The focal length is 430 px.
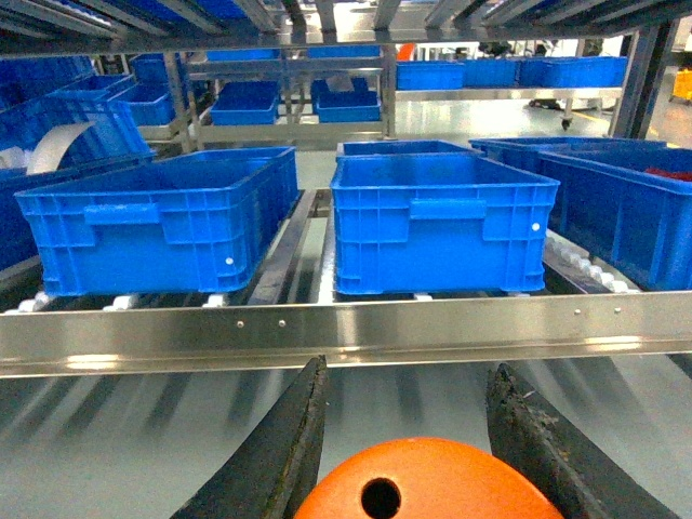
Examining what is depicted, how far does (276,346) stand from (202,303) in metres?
0.206

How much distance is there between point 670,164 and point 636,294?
616 mm

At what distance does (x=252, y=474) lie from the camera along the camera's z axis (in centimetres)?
7.6

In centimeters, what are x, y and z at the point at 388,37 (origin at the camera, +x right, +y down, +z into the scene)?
(10.5, -67.1, 125.1)

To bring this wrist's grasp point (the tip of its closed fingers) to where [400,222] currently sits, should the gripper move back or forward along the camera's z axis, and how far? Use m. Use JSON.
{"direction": "forward", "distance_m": 0.511}

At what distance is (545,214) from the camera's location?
613 mm

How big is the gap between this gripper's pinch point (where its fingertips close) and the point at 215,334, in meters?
0.544

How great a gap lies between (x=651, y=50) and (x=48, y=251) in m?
1.468

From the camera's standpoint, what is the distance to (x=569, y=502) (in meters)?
0.063

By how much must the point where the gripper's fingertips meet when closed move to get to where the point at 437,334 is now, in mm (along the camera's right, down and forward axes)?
(110, 69, 506)

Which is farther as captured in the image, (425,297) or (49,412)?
(49,412)

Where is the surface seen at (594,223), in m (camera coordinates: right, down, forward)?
(0.454, -0.086, 0.813)

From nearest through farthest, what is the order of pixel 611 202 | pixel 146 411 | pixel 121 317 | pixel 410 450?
1. pixel 410 450
2. pixel 121 317
3. pixel 611 202
4. pixel 146 411

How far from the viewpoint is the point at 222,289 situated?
2.225ft

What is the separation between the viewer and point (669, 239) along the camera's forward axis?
0.620m

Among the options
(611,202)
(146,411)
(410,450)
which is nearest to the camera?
(410,450)

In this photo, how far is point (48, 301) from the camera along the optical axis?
0.688 metres

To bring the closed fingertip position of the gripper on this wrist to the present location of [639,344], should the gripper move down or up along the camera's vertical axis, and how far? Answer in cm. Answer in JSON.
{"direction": "down", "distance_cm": 8.7}

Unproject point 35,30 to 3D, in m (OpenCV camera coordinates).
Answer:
(-0.844, -0.636, 1.158)

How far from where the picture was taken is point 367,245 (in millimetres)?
627

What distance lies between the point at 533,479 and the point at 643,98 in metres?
1.481

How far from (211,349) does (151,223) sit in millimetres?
201

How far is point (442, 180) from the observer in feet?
3.304

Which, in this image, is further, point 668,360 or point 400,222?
point 668,360

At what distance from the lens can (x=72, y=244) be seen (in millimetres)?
647

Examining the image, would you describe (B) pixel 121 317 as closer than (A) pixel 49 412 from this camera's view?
Yes

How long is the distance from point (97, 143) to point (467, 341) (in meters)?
1.085
